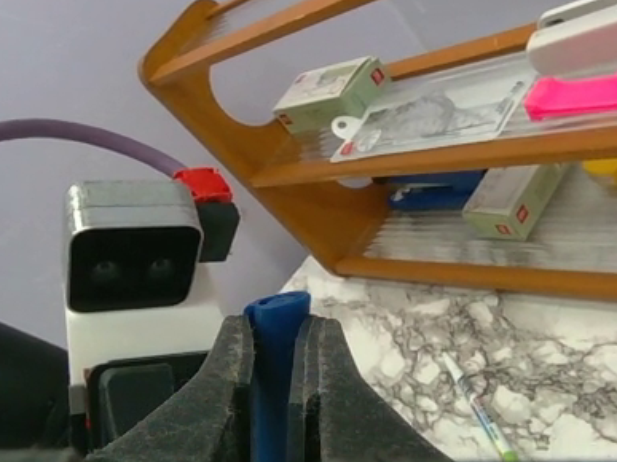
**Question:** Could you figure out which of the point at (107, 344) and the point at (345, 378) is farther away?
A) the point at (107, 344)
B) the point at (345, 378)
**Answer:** A

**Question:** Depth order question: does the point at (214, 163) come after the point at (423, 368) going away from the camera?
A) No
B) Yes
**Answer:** B

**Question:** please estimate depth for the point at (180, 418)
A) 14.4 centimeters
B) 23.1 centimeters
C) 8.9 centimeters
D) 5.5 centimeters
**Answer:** C

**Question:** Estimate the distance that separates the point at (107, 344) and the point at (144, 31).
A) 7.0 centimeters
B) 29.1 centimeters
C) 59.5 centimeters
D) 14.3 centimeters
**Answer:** C

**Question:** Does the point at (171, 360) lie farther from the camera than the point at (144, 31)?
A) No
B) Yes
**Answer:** A

